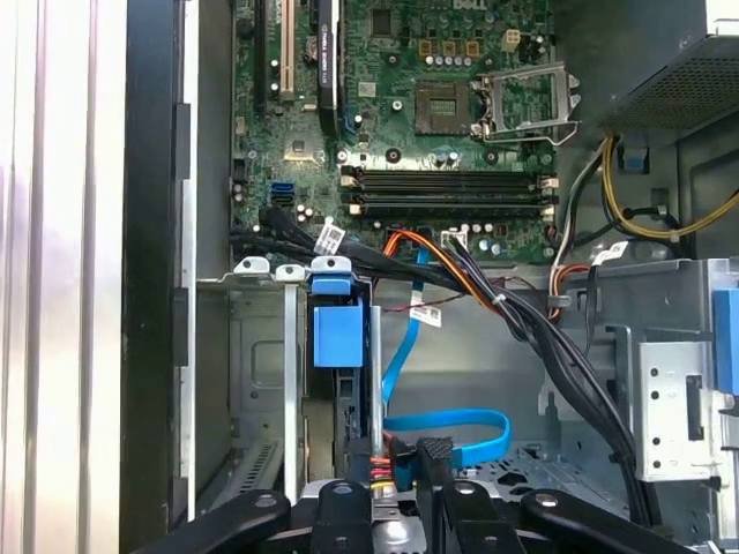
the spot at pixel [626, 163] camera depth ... 0.365 m
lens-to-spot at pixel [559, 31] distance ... 0.355 m
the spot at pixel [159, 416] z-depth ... 0.177 m
